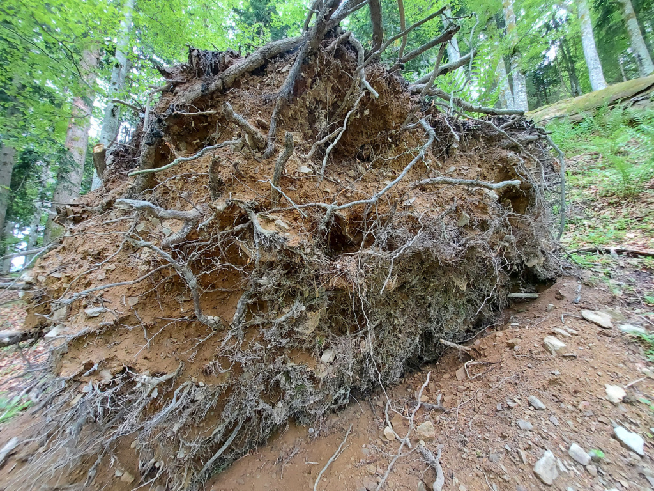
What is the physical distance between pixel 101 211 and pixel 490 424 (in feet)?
10.8

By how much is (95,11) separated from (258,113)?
411 cm

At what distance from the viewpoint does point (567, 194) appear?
332 cm

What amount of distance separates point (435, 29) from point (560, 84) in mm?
10710

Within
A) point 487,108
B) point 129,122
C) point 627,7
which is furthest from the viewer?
point 627,7

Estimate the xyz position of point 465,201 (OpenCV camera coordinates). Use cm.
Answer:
(122, -38, 209)

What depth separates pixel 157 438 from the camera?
1.52 meters

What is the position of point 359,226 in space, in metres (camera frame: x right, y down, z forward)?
(0.27, -0.15, 1.95)

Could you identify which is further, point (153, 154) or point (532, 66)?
point (532, 66)

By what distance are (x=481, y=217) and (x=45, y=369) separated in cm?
337

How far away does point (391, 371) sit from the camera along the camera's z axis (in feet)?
6.85

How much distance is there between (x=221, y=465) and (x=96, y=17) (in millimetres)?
6254

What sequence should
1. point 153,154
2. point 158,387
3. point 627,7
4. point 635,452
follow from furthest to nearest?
point 627,7 > point 153,154 > point 158,387 > point 635,452

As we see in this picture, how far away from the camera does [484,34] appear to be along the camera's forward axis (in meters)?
5.24

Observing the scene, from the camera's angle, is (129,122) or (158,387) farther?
(129,122)

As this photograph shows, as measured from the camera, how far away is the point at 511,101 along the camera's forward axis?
6910mm

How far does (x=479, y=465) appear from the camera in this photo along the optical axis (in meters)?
1.32

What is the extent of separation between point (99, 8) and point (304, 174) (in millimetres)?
4732

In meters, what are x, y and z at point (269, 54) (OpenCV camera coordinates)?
(-0.51, -1.67, 2.09)

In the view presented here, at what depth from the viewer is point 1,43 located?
3.34 metres

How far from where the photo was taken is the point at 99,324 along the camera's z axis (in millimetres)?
1575

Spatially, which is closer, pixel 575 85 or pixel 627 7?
pixel 627 7

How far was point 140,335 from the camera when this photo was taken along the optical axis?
1642 mm
